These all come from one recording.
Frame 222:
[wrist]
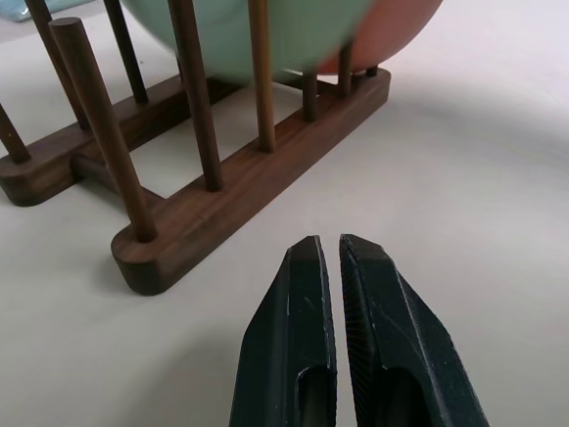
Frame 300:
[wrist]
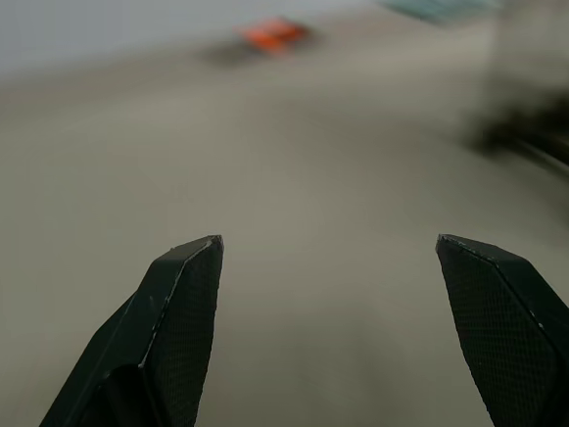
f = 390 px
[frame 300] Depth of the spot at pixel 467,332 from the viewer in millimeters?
85
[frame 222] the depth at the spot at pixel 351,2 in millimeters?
157
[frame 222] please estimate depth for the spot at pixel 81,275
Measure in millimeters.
147
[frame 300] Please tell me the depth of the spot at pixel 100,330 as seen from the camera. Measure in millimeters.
63
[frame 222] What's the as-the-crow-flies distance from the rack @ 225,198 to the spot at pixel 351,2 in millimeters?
99
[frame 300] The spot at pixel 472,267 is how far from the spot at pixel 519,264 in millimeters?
11
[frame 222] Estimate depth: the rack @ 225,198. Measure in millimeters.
161
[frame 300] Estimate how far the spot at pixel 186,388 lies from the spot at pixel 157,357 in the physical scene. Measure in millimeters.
15
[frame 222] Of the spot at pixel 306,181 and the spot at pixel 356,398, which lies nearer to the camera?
spot at pixel 356,398
